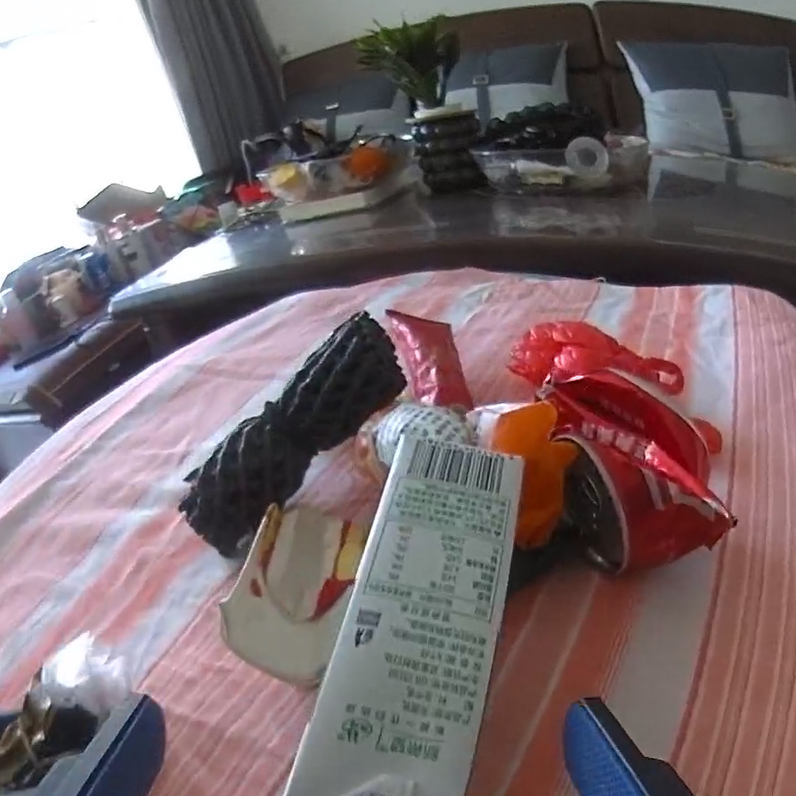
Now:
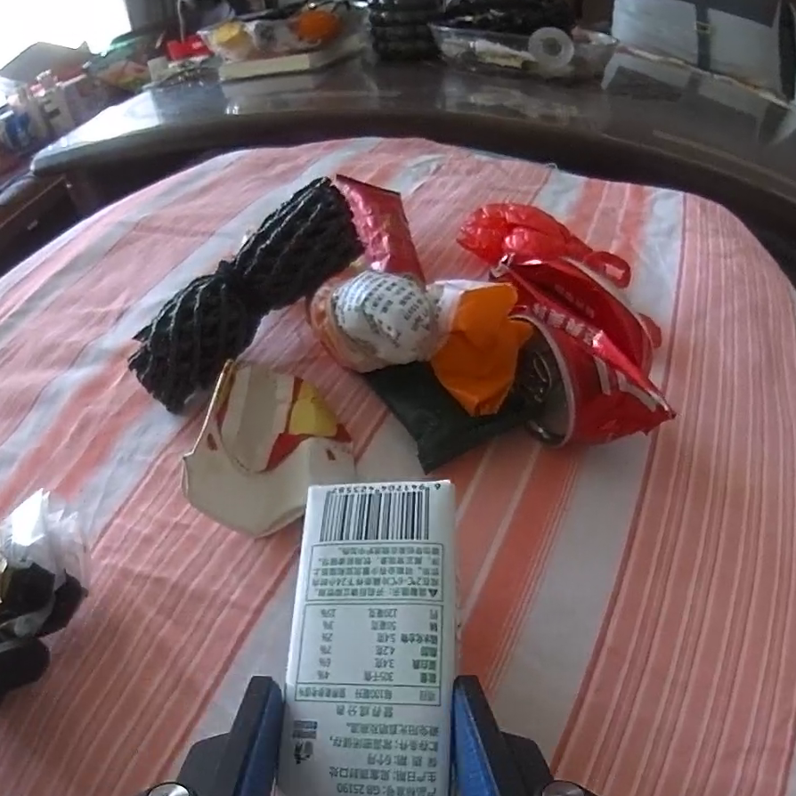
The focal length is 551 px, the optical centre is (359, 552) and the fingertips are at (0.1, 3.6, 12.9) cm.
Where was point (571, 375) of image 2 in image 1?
[620, 493]
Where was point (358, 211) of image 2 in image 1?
[405, 345]
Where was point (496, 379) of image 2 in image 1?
[542, 507]
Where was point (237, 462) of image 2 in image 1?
[282, 609]
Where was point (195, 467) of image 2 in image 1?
[235, 612]
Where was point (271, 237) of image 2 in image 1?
[310, 374]
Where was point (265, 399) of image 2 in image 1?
[313, 544]
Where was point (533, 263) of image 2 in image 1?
[577, 378]
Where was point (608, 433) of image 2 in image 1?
[668, 551]
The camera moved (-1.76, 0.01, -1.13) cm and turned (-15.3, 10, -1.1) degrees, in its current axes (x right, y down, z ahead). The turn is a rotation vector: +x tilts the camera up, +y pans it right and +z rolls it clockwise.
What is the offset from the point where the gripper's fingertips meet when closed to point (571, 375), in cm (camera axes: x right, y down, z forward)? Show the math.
In image 1: (620, 493)
Lens distortion: significant, but it mostly cancels in the depth
Corrected for the turn = (620, 493) rotated by (15.3, -10, 1.1) degrees = (525, 349)
Disparity in x = 525 - 571 = -46 px
Pixels from centre = 525 - 359 = 166 px
Depth = (focal length × move right - pixels from centre × move ahead) / disparity = (551 × (-1.76) - 166 × (-1.13)) / (-46) = (-969.76 - (-187.58)) / (-46) = -782.18 / (-46) = 17.0 cm
Right of the camera ≈ 7.2 cm
Down from the camera ≈ -6.0 cm
From the fingertips = (right, down, depth) - fingertips = (7.2, -6.0, 17.0) - (0.1, 3.6, 12.9) = (7.1, -9.6, 4.1) cm
Is that point where the fingertips would close? no
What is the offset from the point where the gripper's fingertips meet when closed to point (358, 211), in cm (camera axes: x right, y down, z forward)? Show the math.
In image 1: (405, 345)
Lens distortion: too large to triangulate
Estimated depth ≈ 26.4 cm
Right of the camera ≈ 0.0 cm
Down from the camera ≈ -18.9 cm
From the fingertips = (right, down, depth) - fingertips = (0.0, -18.9, 26.4) - (0.1, 3.6, 12.9) = (-0.1, -22.5, 13.5) cm
Is that point where the fingertips would close? no
